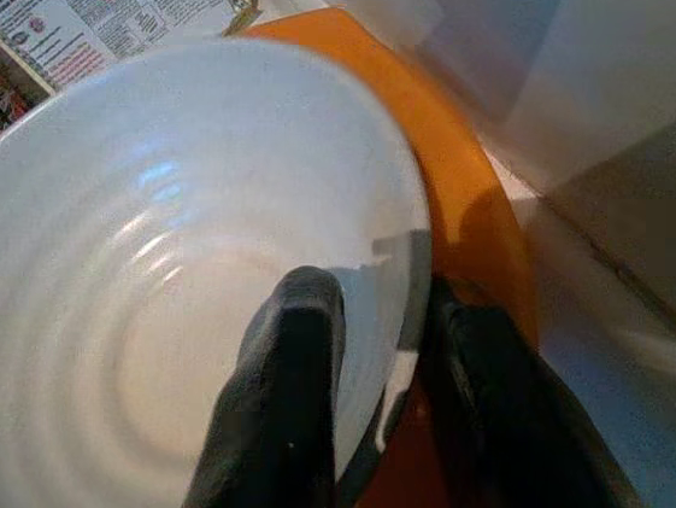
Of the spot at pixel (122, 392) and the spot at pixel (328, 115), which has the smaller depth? I'd say the spot at pixel (328, 115).
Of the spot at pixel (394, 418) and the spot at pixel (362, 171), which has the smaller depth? I'd say the spot at pixel (394, 418).
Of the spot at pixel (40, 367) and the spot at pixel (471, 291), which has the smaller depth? I'd say the spot at pixel (471, 291).
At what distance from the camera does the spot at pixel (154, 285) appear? It's 0.168 metres away.
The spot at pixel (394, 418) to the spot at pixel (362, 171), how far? Straight line: 0.065 metres.
